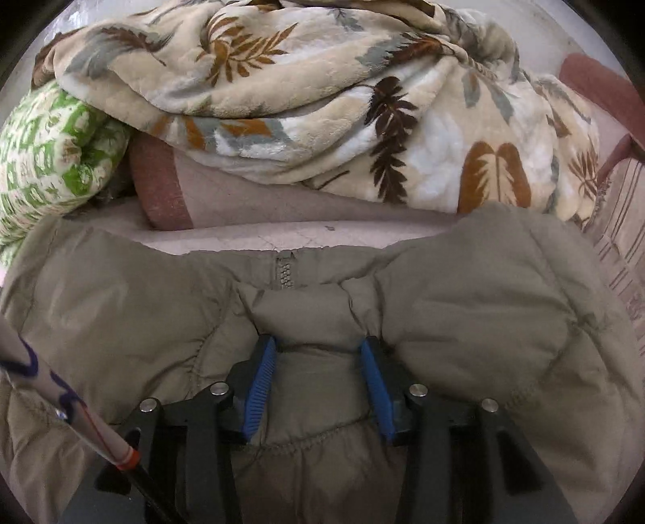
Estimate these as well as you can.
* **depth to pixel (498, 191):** 0.230 meters.
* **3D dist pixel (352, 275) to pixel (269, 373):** 0.077 meters.
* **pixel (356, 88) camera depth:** 0.190 meters.
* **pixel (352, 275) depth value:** 0.148 meters.
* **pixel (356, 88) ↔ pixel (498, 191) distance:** 0.202 meters.
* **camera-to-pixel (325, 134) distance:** 0.201 meters.
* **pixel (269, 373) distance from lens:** 0.101 meters.
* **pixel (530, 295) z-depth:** 0.092 meters.
